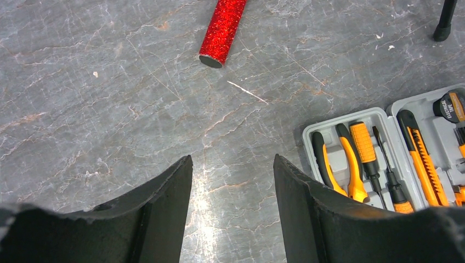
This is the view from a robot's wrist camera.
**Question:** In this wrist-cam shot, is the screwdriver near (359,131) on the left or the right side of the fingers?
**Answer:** Right

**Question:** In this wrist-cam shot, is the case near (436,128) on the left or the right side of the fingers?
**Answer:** Right

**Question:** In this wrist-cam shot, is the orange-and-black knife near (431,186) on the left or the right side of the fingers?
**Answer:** Right

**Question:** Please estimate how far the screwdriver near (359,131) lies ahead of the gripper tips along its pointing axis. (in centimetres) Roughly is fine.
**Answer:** Approx. 12 cm

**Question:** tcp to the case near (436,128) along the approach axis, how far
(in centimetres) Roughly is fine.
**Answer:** Approx. 13 cm

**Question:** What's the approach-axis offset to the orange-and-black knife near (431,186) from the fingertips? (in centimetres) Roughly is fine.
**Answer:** Approx. 6 cm

